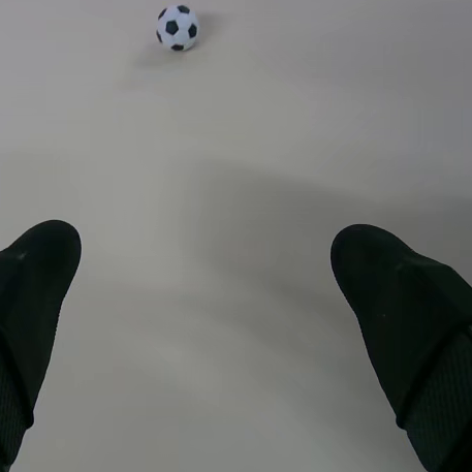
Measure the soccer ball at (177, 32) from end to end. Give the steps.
Actual size ≈ 2.3 cm
Endpoints: (177, 5), (177, 51)
Apparent size = 51 − 5 = 46 px
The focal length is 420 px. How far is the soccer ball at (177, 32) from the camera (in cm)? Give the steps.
Distance from the camera = focal length × actual size ÷ apparent size = 420 × 2.3 ÷ 46 = 21.0 cm
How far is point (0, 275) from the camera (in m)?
0.07
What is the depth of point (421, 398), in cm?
7.0
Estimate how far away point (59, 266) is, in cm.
9.2
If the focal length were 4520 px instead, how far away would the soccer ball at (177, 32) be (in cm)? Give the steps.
Distance from the camera = focal length × actual size ÷ apparent size = 4520 × 2.3 ÷ 46 = 226.0 cm
